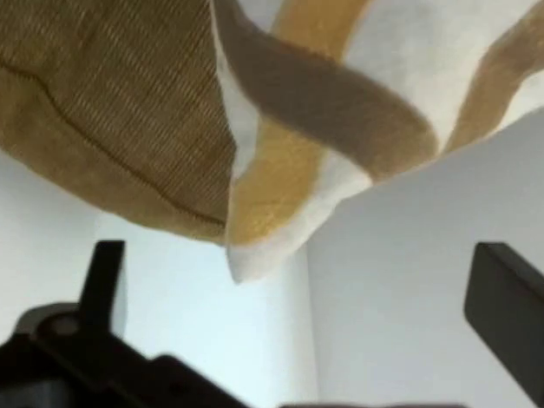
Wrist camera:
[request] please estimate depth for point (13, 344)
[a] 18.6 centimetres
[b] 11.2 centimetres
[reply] [b] 11.2 centimetres
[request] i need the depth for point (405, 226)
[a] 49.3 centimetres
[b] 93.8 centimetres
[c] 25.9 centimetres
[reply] [b] 93.8 centimetres
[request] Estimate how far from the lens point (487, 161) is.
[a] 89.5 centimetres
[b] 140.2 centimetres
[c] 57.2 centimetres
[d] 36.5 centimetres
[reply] [a] 89.5 centimetres
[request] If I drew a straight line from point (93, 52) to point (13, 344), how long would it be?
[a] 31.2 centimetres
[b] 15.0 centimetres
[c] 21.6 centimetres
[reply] [a] 31.2 centimetres
